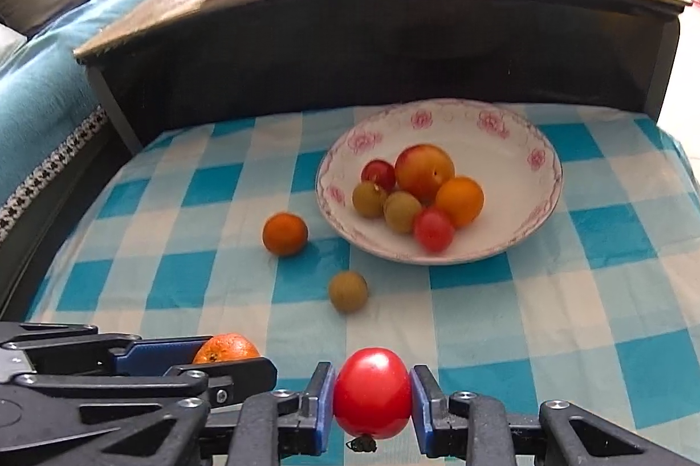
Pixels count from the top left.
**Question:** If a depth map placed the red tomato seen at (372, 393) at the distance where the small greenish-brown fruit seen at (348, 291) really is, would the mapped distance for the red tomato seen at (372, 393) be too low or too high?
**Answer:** too high

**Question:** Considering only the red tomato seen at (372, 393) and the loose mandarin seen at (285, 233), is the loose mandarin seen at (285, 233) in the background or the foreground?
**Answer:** the background

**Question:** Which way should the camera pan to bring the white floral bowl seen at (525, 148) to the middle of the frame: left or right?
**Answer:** right

